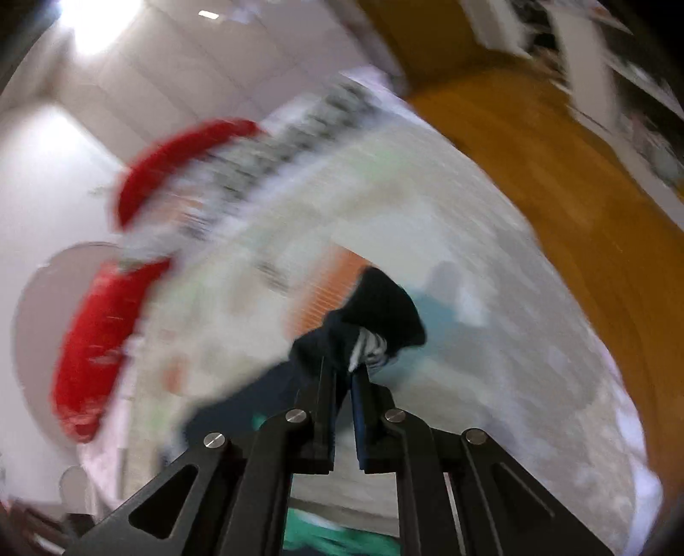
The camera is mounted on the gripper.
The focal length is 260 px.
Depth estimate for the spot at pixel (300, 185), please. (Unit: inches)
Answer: around 17.7 inches
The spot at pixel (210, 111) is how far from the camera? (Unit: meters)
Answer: around 1.456 meters
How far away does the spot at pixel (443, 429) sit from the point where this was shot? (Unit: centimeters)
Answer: around 15.5 centimeters
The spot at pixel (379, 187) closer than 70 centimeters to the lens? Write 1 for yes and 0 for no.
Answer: 1
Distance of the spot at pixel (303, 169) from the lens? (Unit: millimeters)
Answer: around 483 millimeters
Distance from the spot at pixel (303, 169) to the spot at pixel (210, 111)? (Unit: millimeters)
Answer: around 1742 millimeters
